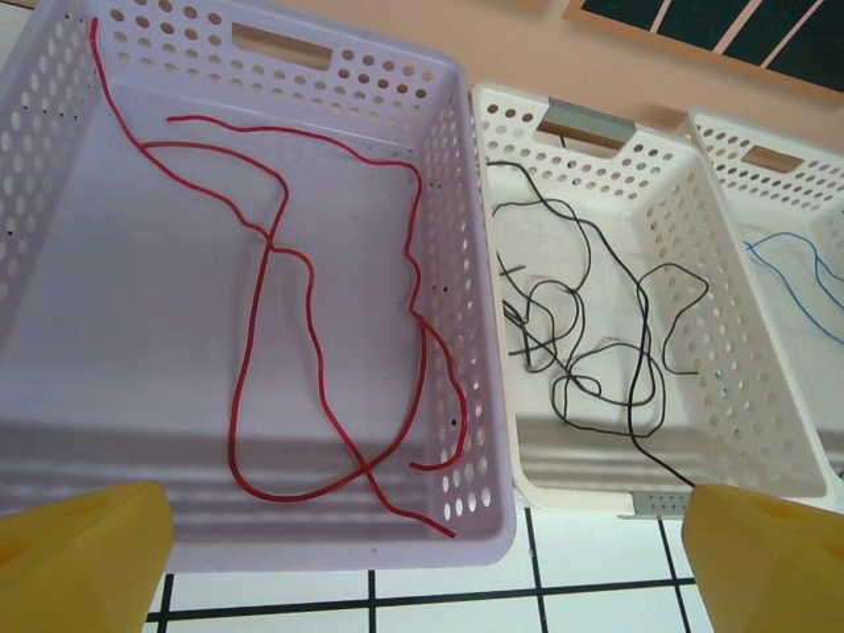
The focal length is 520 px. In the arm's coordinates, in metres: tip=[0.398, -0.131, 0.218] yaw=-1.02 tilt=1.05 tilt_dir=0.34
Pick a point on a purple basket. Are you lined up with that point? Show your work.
Purple basket: pixel (397, 79)
Where the gripper would land if lowered straight down: (309, 575)
Gap right in the image ≈ 0.029 m
Gap up in the image ≈ 0.331 m
Image right, in the arm's axes = (cos(yaw), sin(yaw)) = (cos(-1.02), sin(-1.02)) = (0.523, -0.852)
Image up, in the arm's axes = (-sin(yaw), cos(yaw)) = (0.852, 0.523)
Move = gap right * image right + gap up * image up = 0.029 * (0.523, -0.852) + 0.331 * (0.852, 0.523) = (0.297, 0.148) m
Target = tip + move = (0.398, -0.131) + (0.297, 0.148) = (0.695, 0.017) m
Length of the move = sqrt(0.297^2 + 0.148^2) = 0.332 m
Lined up (within 0.02 m)? 0.332 >= 0.02, so no
